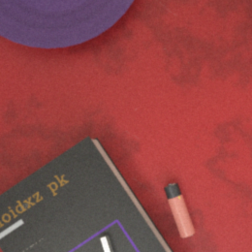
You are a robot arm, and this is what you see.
Prompt: Distance of the battery seen at x=179, y=209 from the lens, in mm? Return JSON.
Response: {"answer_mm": 346}

Prompt: Length of the straight line joining the book seen at x=70, y=236 and the battery seen at x=179, y=209, in mm? Return JSON.
Response: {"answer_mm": 100}

Prompt: Quick one: depth of the book seen at x=70, y=236, in mm? Return JSON.
Response: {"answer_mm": 337}

Prompt: depth from camera for the spot at pixel x=57, y=221
Measure in mm. Return JSON.
Response: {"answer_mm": 339}

Prompt: What's the distance to the spot at pixel x=8, y=100 from the camera position, in mm? Return JSON.
Response: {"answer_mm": 389}

